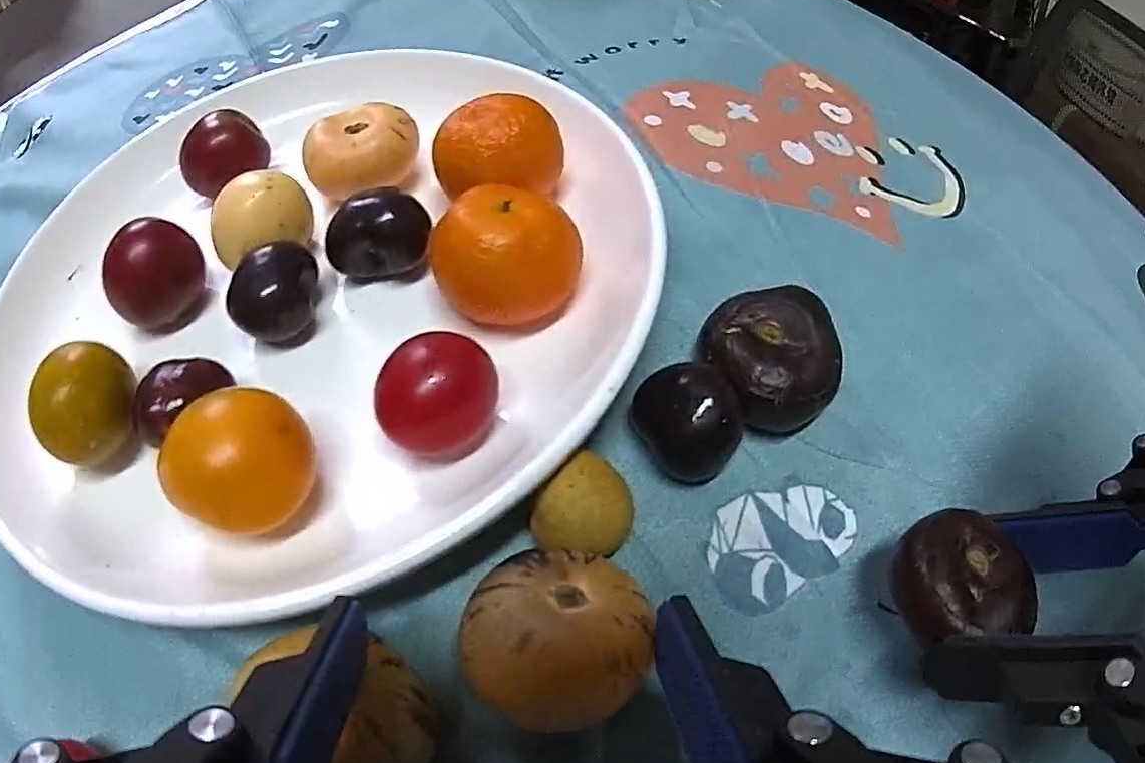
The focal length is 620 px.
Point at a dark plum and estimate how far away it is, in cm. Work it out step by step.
Position in the image: (687, 422)
Edges: (658, 370), (719, 473)
Apparent size = √((719 - 658)² + (473 - 370)²) = 120 px
Actual size ≈ 3.1 cm
Distance from the camera = focal length × actual size / apparent size = 620 × 3.1 / 120 = 16.0 cm
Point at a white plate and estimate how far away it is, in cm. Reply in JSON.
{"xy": [637, 285], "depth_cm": 16.1}
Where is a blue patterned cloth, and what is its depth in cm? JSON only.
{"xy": [958, 335], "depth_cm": 18.5}
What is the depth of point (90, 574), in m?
0.131
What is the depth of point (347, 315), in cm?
19.4
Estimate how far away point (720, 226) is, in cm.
21.2
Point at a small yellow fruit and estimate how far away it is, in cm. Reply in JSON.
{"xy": [582, 507], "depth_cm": 13.9}
